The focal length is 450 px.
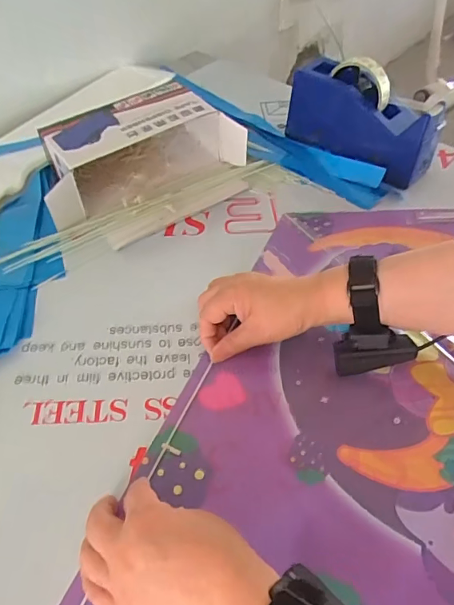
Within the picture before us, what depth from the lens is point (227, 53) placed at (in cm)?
106.7

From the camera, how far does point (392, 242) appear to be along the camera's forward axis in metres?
0.550

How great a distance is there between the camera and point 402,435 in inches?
15.71

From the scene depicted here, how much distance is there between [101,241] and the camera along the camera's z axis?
1.818 ft

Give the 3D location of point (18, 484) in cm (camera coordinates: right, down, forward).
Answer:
(-17.6, 15.4, 37.1)

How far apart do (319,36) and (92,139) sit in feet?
3.019

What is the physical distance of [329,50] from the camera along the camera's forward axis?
1.294 metres

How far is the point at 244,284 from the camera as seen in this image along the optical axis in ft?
1.384

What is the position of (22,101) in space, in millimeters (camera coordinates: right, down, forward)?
(-324, -317, 721)

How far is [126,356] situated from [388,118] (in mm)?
441

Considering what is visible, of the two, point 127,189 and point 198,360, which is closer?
point 198,360

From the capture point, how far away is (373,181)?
59.2 centimetres

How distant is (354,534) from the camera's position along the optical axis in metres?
0.349

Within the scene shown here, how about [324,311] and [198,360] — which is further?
[198,360]

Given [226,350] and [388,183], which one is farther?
[388,183]

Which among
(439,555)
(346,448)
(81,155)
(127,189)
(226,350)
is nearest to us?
(439,555)

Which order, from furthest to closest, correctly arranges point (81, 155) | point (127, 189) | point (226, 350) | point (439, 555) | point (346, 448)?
point (127, 189) > point (81, 155) > point (226, 350) > point (346, 448) > point (439, 555)

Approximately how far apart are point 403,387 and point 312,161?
34.7cm

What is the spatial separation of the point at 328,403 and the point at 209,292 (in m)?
0.158

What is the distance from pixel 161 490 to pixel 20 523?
0.385 ft

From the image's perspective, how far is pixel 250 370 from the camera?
17.29 inches

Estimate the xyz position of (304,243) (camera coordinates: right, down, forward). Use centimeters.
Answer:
(9.2, -7.0, 54.7)

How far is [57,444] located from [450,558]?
32.8 centimetres
